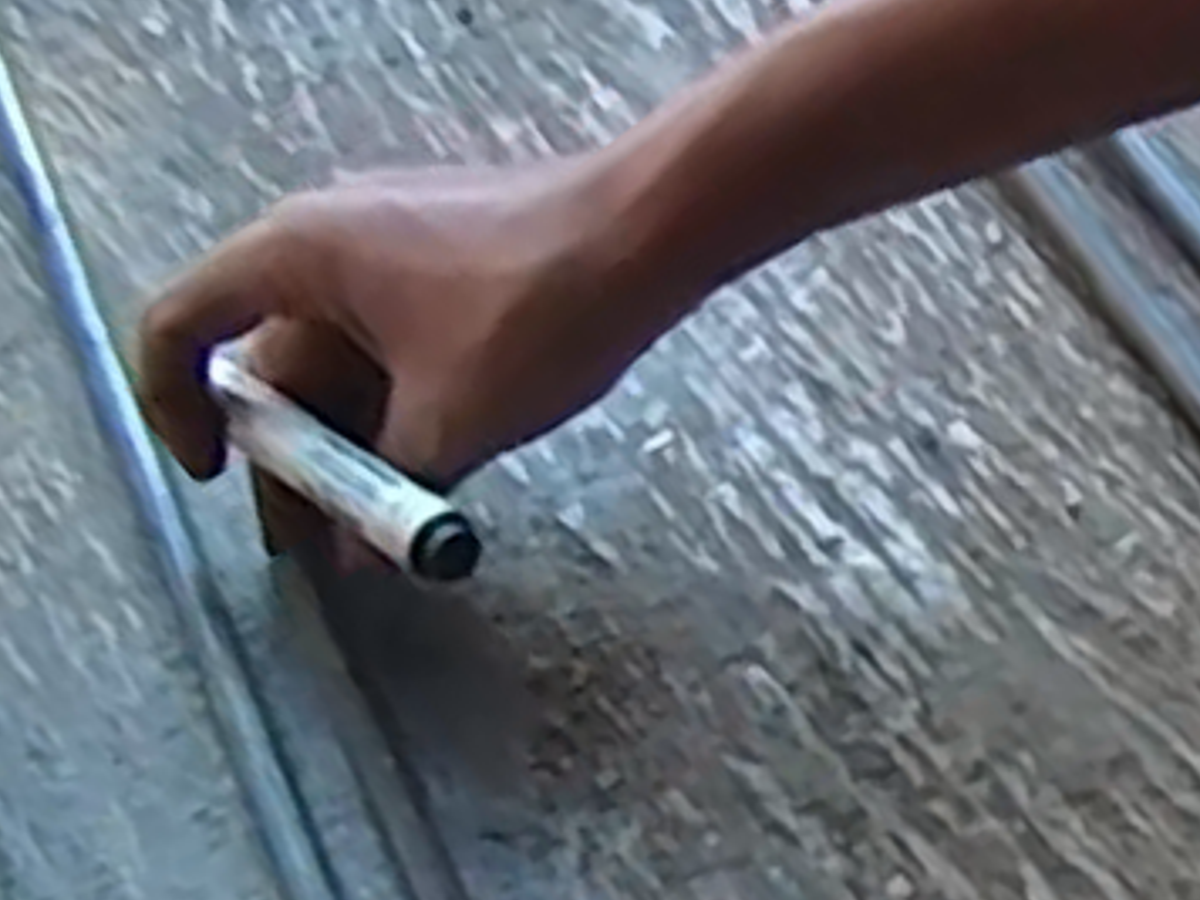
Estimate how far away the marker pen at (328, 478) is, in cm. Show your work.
Opposite edges: (207, 380), (474, 572)
True size across the view ≈ 7.5 cm
Size in pixels = sqrt((474 - 207)^2 + (572 - 380)^2) = 329 px
Focal length ≈ 2030 px
Depth = focal length * true size / size in pixels = 2030 * 7.5 / 329 = 46.3 cm
